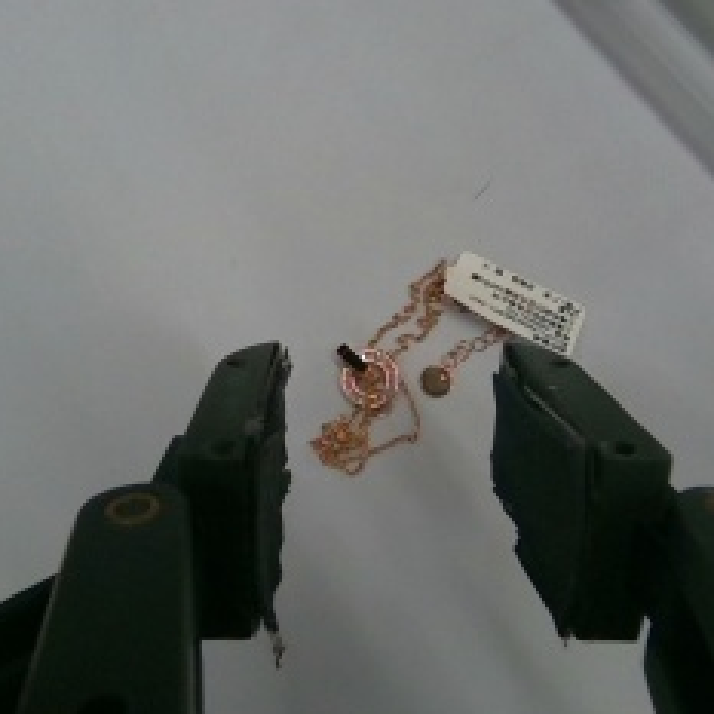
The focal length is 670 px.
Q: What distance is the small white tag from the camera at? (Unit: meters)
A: about 0.147 m
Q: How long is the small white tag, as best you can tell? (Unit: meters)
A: about 0.031 m
